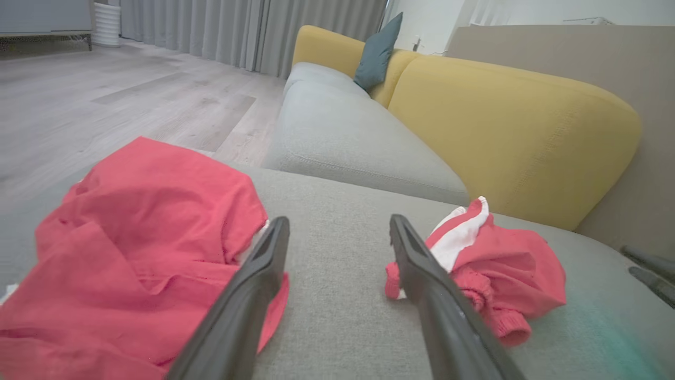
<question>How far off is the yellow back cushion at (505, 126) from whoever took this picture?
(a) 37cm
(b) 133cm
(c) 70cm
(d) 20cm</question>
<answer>(c) 70cm</answer>
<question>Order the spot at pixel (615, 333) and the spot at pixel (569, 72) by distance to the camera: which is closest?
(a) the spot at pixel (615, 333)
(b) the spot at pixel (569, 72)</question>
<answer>(a) the spot at pixel (615, 333)</answer>
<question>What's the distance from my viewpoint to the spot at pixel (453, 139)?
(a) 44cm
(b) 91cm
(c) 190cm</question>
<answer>(b) 91cm</answer>
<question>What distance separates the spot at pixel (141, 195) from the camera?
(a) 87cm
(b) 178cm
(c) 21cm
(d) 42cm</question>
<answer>(c) 21cm</answer>
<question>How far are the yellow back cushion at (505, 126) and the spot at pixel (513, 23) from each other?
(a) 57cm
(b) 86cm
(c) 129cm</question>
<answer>(c) 129cm</answer>
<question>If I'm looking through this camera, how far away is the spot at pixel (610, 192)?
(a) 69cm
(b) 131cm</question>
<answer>(a) 69cm</answer>
